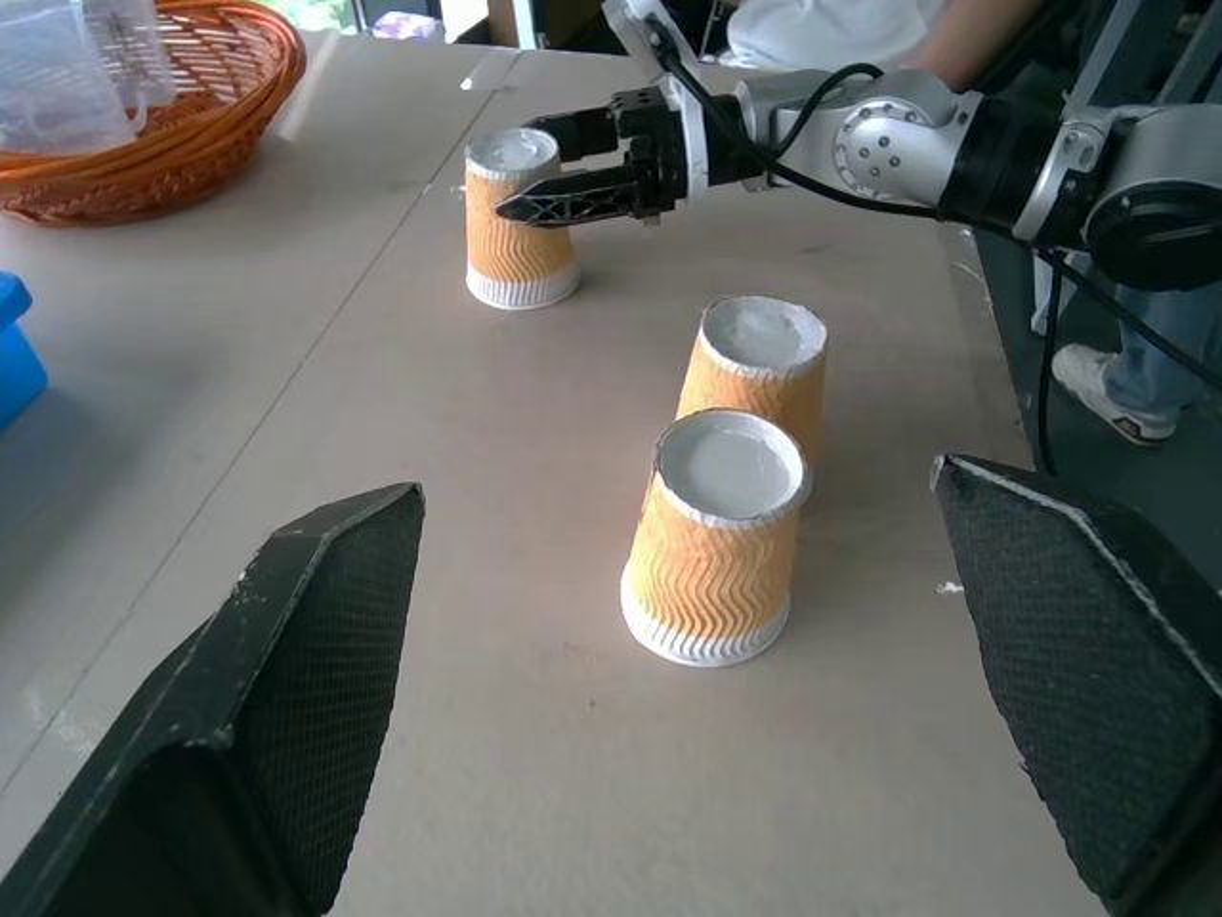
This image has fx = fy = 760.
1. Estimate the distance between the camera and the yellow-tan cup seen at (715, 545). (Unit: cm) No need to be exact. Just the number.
26
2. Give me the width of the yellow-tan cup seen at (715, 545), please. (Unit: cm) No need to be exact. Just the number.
6
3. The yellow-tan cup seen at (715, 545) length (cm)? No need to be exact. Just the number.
10
